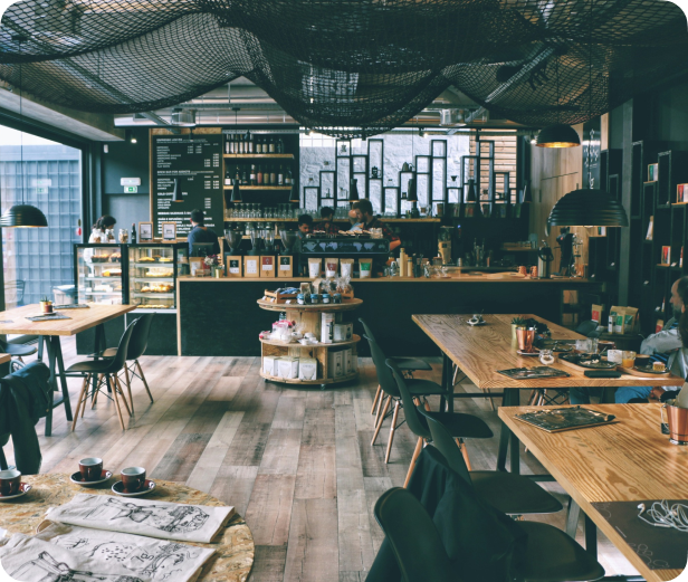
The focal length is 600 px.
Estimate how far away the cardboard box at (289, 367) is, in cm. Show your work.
Opposite edges: (288, 356), (288, 378)
True size ≈ 21.8 cm
Size in pixels = 378 − 356 = 22 px
Distance = focal length × true size ÷ size in pixels = 600 × 21.8 ÷ 22 = 594.5 cm
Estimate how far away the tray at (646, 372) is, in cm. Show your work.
Opposite edges: (618, 370), (668, 373)
True size ≈ 25.2 cm
Size in pixels = √((668 − 618)² + (373 − 370)²) = 50 px
Distance = focal length × true size ÷ size in pixels = 600 × 25.2 ÷ 50 = 302.4 cm
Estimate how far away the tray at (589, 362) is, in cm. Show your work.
Opposite edges: (559, 356), (616, 367)
True size ≈ 30.6 cm
Size in pixels = √((616 − 559)² + (367 − 356)²) = 58 px
Distance = focal length × true size ÷ size in pixels = 600 × 30.6 ÷ 58 = 316.6 cm
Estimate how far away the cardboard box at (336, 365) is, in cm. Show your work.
Opposite edges: (335, 349), (335, 378)
True size ≈ 27.3 cm
Size in pixels = 378 − 349 = 29 px
Distance = focal length × true size ÷ size in pixels = 600 × 27.3 ÷ 29 = 564.8 cm
